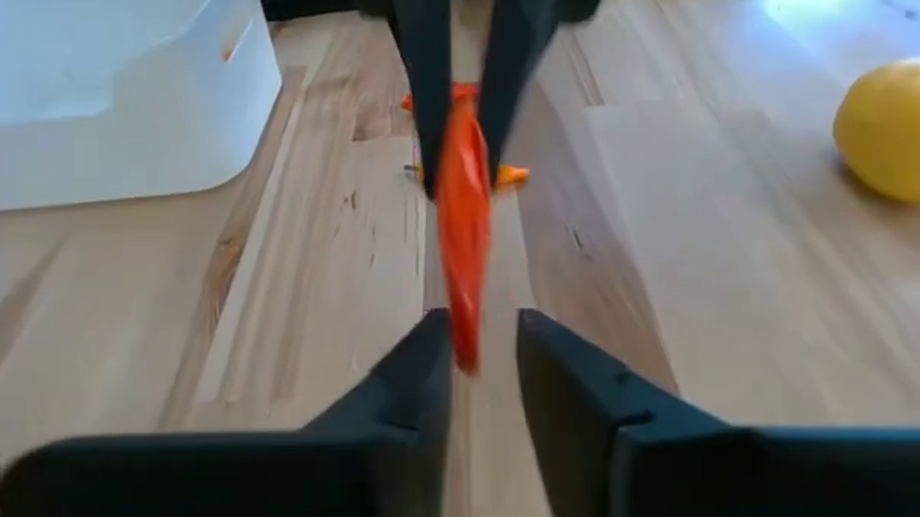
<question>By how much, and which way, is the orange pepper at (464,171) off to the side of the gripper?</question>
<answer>Left by 0.6 centimetres</answer>
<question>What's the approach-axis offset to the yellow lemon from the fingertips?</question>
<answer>10.3 centimetres</answer>
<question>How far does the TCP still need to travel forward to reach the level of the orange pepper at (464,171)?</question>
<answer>0.5 centimetres</answer>
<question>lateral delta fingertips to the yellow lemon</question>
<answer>Right by 16.1 centimetres</answer>
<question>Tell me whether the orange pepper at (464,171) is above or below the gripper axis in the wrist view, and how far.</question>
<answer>Up by 3.4 centimetres</answer>
